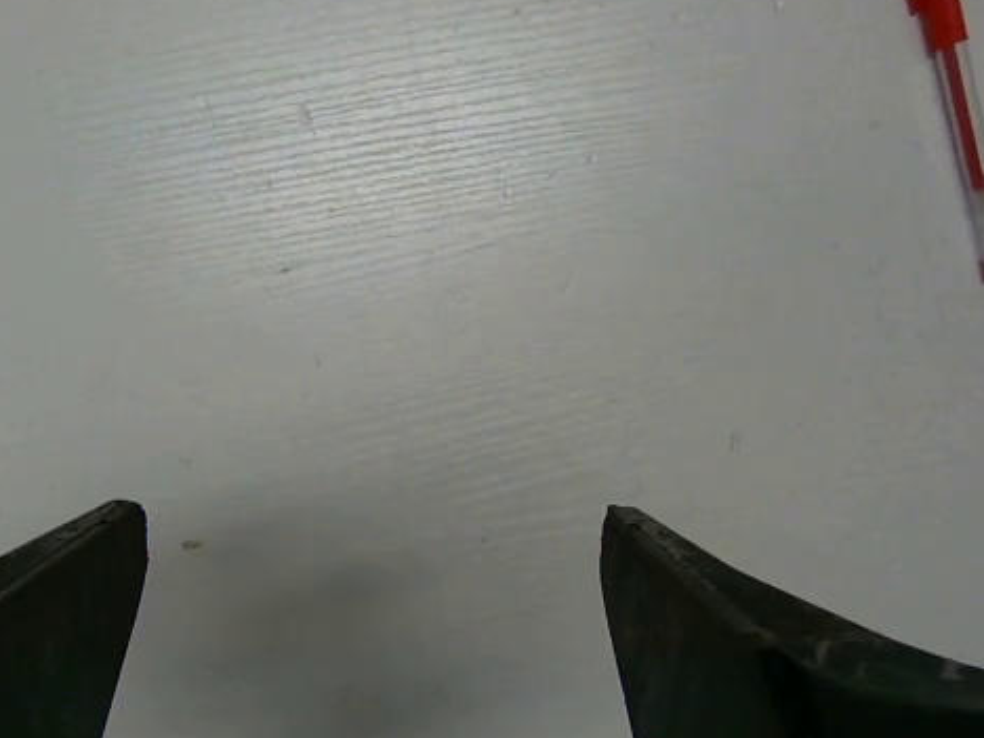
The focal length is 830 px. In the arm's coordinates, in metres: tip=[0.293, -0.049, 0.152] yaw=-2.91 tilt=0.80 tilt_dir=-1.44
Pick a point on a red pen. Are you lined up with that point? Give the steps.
Red pen: at (972, 165)
Spot straight below the gripper: (347, 442)
Error right in the image ≈ 0.223 m
Error up in the image ≈ 0.099 m
Image right, in the arm's axes = (cos(yaw), sin(yaw)) = (cos(-2.91), sin(-2.91)) = (-0.973, -0.230)
Image up, in the arm's axes = (-sin(yaw), cos(yaw)) = (0.230, -0.973)
Move = error right × image right + error up × image up = 0.223 × (-0.973, -0.230) + 0.099 × (0.230, -0.973) = (-0.194, -0.148) m
Goal = tip + move = (0.293, -0.049) + (-0.194, -0.148) = (0.099, -0.197) m
Length of the move = √((-0.194)² + (-0.148)²) = 0.244 m
Lined up (within 0.02 m)? 0.244 ≥ 0.02, so no
